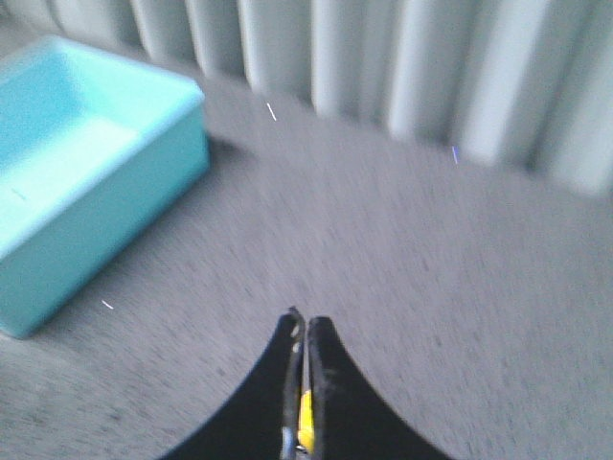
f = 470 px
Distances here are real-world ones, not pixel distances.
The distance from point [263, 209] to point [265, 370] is 19 inches.
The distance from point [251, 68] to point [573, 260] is 20 inches.
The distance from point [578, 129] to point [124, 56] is 28 inches.
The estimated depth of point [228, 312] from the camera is 18 inches.
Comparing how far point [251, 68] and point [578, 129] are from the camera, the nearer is point [578, 129].
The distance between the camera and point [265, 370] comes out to 3 inches.
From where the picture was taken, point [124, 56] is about 33 inches away.
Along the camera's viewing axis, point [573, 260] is 20 inches out.
